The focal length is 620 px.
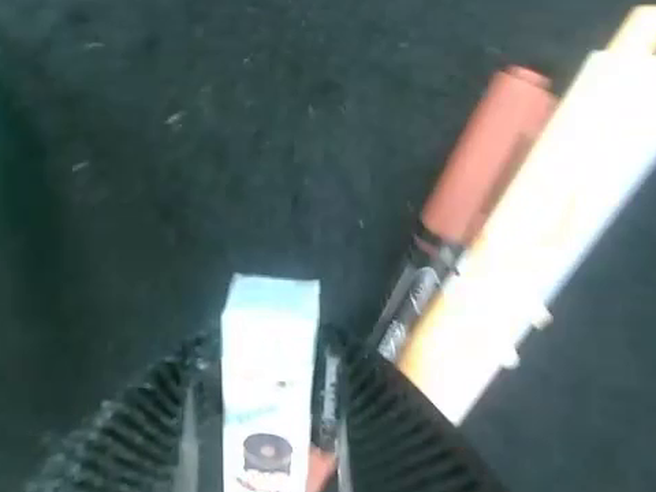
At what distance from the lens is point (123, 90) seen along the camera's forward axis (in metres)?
0.147

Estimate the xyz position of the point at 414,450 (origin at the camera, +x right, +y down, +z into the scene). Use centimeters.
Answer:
(1.3, 3.2, 9.6)

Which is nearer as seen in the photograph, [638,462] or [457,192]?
[457,192]

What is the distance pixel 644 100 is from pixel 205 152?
100 millimetres

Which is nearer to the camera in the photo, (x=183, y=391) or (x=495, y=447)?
(x=183, y=391)

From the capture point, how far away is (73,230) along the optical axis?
160 millimetres

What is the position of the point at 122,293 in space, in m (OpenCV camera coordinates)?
(-0.056, 0.013, 0.167)

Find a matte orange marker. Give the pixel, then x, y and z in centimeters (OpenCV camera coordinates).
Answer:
[476,176], at (3.3, -1.5, 14.2)

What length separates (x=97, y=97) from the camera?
147 mm

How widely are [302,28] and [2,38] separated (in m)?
0.069

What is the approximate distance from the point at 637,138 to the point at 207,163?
0.099 m

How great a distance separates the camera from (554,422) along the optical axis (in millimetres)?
184

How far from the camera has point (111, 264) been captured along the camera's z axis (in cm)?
16.4

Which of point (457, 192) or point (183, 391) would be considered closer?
point (183, 391)

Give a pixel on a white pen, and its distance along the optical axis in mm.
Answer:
(558, 202), 145 mm

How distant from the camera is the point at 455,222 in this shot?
146 millimetres

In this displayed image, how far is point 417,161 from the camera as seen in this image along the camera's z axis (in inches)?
6.05

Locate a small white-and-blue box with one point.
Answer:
[268,417]

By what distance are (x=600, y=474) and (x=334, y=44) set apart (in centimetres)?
15.0

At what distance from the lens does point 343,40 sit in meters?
0.143
